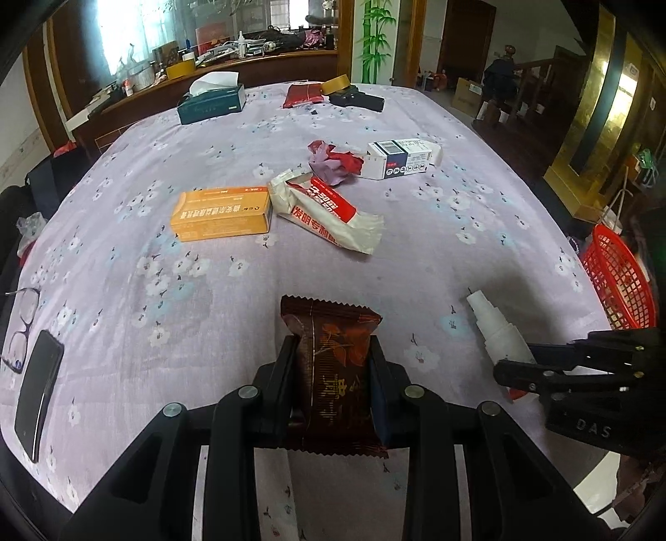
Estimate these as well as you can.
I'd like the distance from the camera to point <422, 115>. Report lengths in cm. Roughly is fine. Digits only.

43

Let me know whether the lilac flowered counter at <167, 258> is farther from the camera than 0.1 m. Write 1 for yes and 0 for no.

1

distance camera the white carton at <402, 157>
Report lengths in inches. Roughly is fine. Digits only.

10

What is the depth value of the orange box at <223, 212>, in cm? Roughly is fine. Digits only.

22

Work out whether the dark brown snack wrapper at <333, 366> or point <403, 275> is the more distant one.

point <403, 275>

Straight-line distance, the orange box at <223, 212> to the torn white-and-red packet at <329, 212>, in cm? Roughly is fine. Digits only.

10

